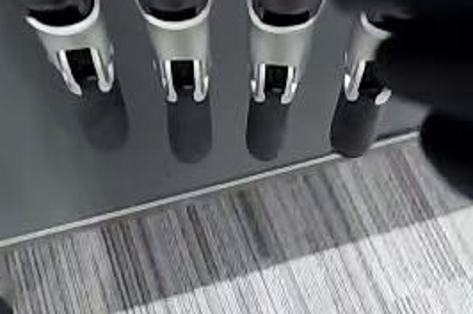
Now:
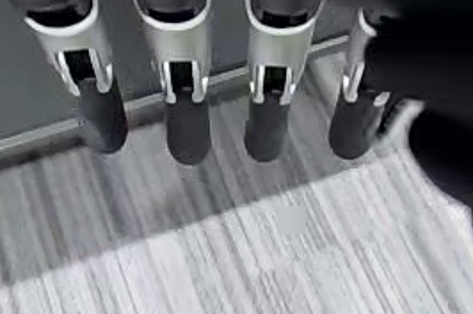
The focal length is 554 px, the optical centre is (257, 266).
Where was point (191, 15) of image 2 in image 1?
on the gripper
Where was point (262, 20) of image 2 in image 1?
on the gripper
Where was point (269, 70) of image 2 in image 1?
on the gripper
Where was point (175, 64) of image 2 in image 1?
on the gripper
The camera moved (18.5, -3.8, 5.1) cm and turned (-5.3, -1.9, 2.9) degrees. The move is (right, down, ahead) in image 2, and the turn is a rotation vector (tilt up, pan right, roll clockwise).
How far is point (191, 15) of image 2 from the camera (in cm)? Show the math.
Same point in image 1: it moves with the camera, so can't triangulate
Estimated depth ≈ 12.5 cm
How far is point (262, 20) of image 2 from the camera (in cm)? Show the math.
Same point in image 1: it moves with the camera, so can't triangulate
Estimated depth ≈ 13.0 cm
